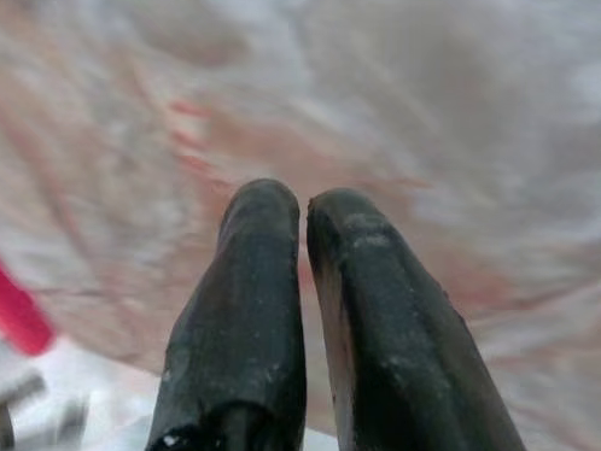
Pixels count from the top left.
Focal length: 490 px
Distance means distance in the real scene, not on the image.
Question: From point (146,297), how far is point (473,152)? Use a full sentence.
Answer: distance from point (146,297) to point (473,152) is roughly 14.2 inches

Question: Give me the range from the camera to point (219,118). Use a full sentence.
Answer: Judging by eye, point (219,118) is 10.6 inches from the camera.

Question: I need to know which is nearer the camera, point (578,133) or point (76,227). Use a full sentence.
Answer: In the comparison between point (578,133) and point (76,227), the closer to the camera is point (578,133).

Question: hey which is further back, point (9,103) or point (420,29)
Use a full sentence.
Answer: In this photo, of point (9,103) and point (420,29), the more distant one is point (9,103).

Question: Under 20 inches from the camera, point (473,152)? Answer yes or no.
Answer: Yes

Question: How far does point (146,297) lie from the point of view of this shot? Use a full sentence.
Answer: Relative to the camera, point (146,297) sits at a depth of 18.9 inches.

Question: Between point (9,103) and point (420,29), what's the distance? Use a full sentence.
Answer: The distance separating point (9,103) and point (420,29) is roughly 11.7 inches.

